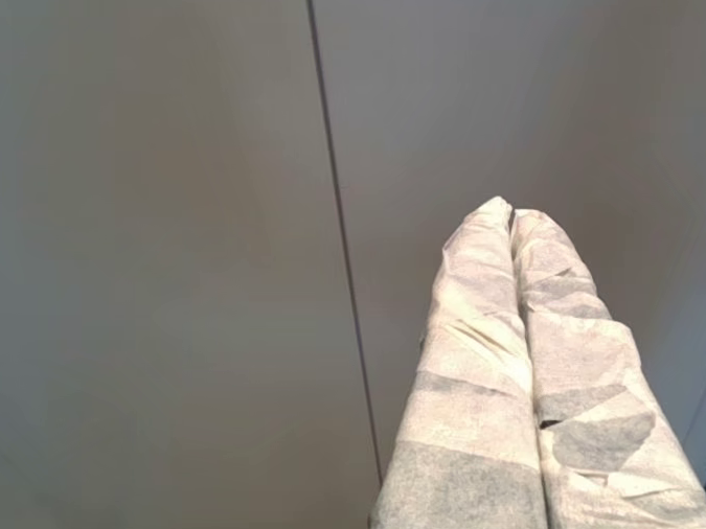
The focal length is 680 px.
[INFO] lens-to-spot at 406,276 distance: 0.766 metres.
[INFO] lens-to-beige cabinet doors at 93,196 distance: 0.688 metres.
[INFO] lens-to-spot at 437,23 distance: 0.567 metres.
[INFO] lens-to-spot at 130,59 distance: 0.591 metres.
